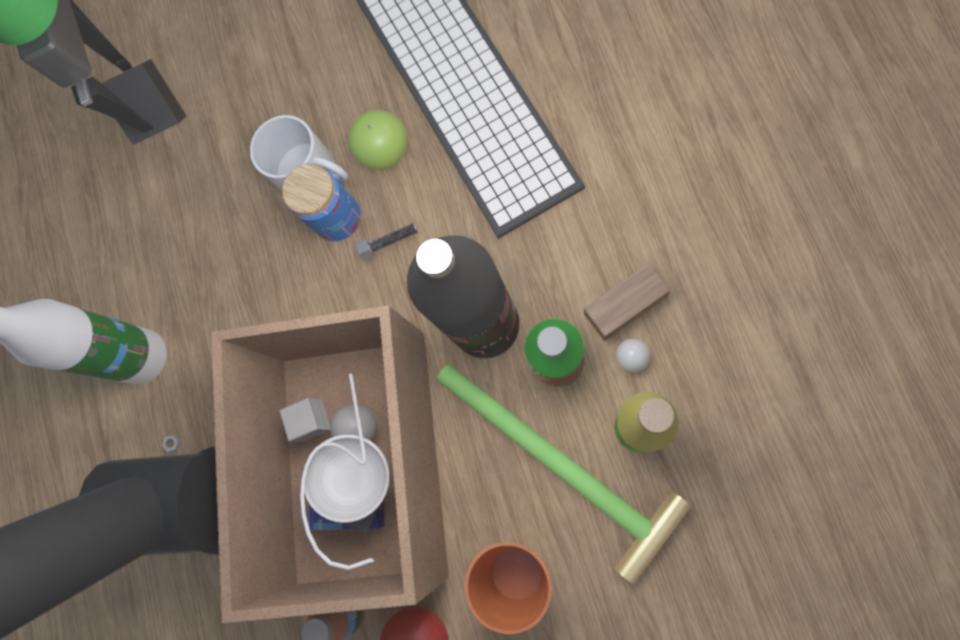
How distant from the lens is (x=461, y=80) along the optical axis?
974 mm

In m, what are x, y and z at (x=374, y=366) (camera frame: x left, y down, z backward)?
(0.135, 0.060, -0.926)

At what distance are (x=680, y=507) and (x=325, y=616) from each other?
1.356ft

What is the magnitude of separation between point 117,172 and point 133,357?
0.307 m

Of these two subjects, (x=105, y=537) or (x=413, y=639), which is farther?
(x=413, y=639)

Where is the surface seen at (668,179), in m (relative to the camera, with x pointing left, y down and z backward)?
(-0.240, -0.179, -0.919)

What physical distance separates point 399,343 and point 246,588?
11.96 inches

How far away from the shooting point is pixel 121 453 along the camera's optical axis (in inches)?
37.68

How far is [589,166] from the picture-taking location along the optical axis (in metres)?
0.938

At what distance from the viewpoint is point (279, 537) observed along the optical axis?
0.856 metres

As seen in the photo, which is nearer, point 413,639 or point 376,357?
point 413,639

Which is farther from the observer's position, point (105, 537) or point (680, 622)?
point (680, 622)

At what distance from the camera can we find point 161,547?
723 mm

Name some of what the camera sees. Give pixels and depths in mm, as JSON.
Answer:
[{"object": "cup", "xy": [508, 588], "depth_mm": 848}, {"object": "ball", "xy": [348, 422], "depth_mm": 858}]

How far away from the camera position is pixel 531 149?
3.072 ft

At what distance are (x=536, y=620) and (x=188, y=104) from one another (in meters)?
0.844

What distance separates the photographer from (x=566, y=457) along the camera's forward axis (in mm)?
852

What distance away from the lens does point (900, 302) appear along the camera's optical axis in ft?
2.784
